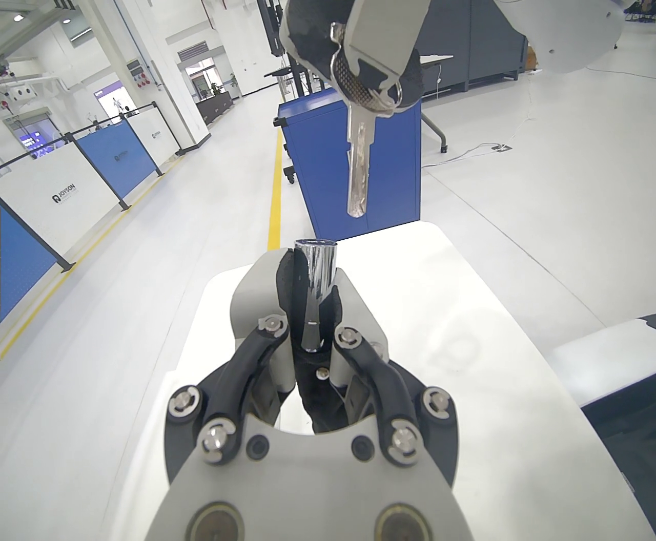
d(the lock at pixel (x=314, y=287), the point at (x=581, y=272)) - 149.0 centimetres.
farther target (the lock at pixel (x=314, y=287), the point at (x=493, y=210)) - The point at (x=493, y=210).
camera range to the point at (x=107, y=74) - 415.3 centimetres.
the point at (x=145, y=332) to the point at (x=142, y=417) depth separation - 42.0 centimetres.
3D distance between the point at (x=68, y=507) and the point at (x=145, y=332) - 87.1 centimetres.
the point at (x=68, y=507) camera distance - 83.1 centimetres.
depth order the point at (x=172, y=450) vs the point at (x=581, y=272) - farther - The point at (x=581, y=272).
